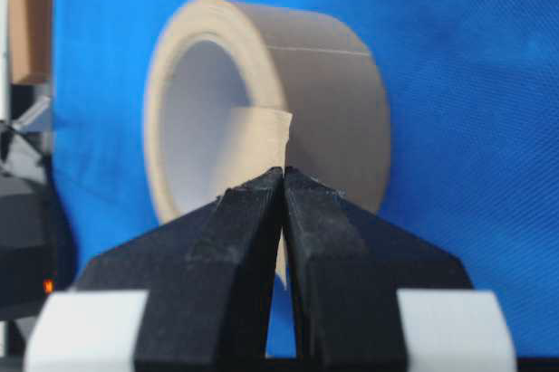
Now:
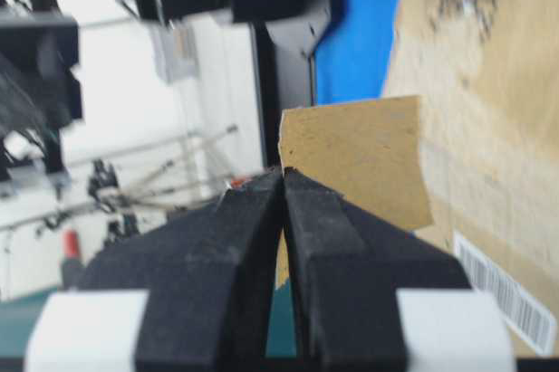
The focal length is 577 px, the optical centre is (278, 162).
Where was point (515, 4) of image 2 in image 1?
out of view
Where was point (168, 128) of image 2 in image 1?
out of view
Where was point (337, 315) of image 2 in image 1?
on the gripper
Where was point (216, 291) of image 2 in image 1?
on the gripper
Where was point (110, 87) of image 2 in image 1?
out of view
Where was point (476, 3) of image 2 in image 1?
out of view
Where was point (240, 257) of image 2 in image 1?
on the gripper
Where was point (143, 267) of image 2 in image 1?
on the gripper
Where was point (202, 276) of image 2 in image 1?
on the gripper
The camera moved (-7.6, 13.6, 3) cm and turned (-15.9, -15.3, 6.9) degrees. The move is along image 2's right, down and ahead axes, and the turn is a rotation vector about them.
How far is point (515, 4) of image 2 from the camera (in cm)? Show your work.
Match in image 1: out of view, so can't triangulate
Depth ≈ 18.9 cm
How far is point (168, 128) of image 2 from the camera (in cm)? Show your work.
Match in image 1: out of view, so can't triangulate
Depth ≈ 409.2 cm
